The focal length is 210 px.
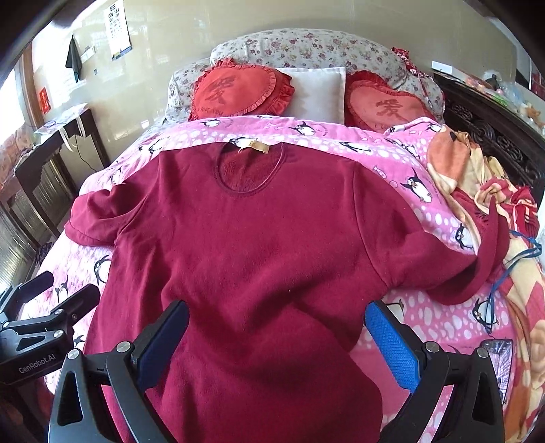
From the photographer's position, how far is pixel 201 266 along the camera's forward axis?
23.0cm

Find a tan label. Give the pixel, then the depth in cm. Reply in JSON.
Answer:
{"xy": [257, 146], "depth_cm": 30.3}

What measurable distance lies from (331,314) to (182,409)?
171mm

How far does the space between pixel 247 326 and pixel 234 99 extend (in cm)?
69.3

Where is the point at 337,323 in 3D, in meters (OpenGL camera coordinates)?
(0.058, -0.074, -0.174)

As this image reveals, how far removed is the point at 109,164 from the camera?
53.31 inches

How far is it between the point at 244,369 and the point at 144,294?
14.1 centimetres

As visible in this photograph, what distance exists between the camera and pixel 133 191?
0.300 m

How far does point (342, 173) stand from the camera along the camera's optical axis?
253 mm

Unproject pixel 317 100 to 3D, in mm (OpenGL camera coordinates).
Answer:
(156, 503, -613)

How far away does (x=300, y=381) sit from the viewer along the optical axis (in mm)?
144

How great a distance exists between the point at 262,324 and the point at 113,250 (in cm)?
27.1

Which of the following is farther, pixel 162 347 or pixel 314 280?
pixel 314 280

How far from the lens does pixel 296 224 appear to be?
0.242m

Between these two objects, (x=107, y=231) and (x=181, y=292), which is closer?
(x=181, y=292)

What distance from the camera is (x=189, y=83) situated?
2.264 feet

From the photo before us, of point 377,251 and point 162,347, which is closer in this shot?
point 162,347

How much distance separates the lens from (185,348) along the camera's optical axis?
17.4cm
